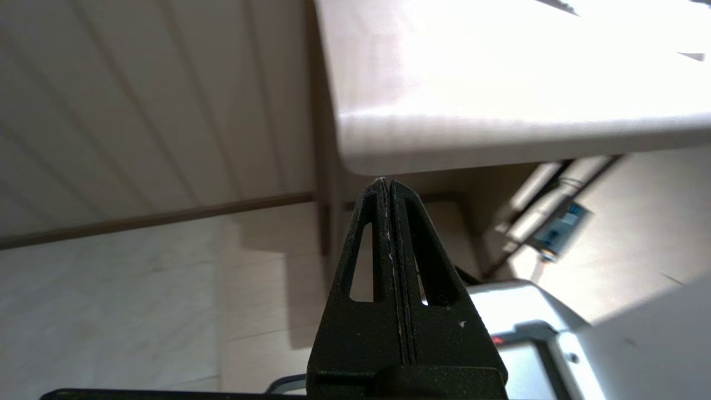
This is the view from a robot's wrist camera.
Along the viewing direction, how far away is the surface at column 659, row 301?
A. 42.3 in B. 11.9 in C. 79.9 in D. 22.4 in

B. 11.9 in

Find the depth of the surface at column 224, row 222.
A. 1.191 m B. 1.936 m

A. 1.191 m

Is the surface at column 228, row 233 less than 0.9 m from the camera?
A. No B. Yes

A. No

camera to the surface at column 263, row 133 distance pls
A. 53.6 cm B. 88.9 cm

B. 88.9 cm

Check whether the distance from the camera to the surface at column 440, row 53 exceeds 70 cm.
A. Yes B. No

B. No

